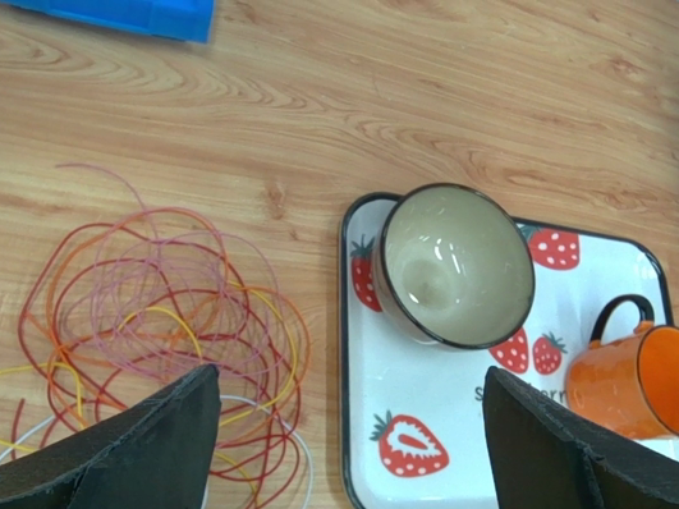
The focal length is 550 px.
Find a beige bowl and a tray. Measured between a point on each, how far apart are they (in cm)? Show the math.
Beige bowl: at (454, 275), depth ≈ 45.7 cm
Tray: at (420, 485), depth ≈ 41.9 cm
Gap across the image ≈ 16.5 cm
Depth gap = 45.7 - 41.9 = 3.8 cm
Distance = √(gap across the image² + depth gap²) = √(16.5² + 3.8²) = 16.9 cm
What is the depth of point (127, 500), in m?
0.088
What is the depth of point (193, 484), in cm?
12.4
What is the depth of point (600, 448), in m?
0.091
